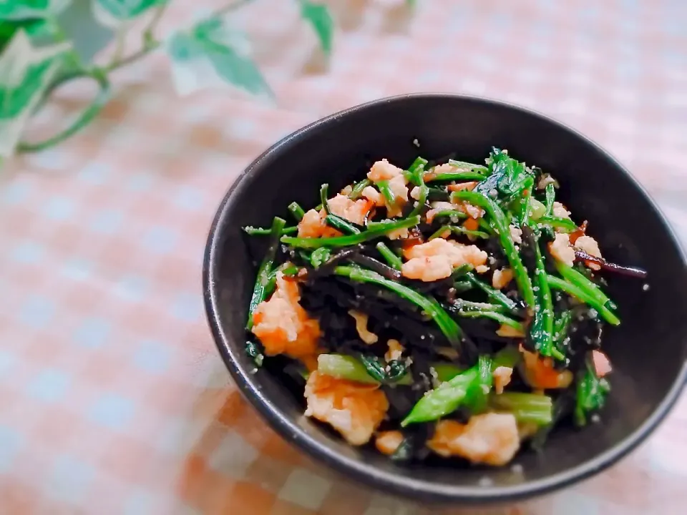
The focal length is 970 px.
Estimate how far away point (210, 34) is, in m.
0.342
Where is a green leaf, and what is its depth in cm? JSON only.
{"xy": [214, 59], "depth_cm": 34.1}
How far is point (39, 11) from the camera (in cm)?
33.9
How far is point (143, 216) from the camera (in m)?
0.316
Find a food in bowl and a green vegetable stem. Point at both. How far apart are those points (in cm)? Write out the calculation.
Food in bowl: at (439, 308), depth ~ 23.4 cm
Green vegetable stem: at (350, 237), depth ~ 24.5 cm
Offset in the image plane ~ 2.7 cm
Depth offset = 24.5 - 23.4 = 1.1 cm
Total distance = sqrt(offset in the image plane**2 + depth offset**2) = sqrt(2.7**2 + 1.1**2) = 2.9 cm
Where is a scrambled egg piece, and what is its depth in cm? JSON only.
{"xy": [478, 438], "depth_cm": 22.4}
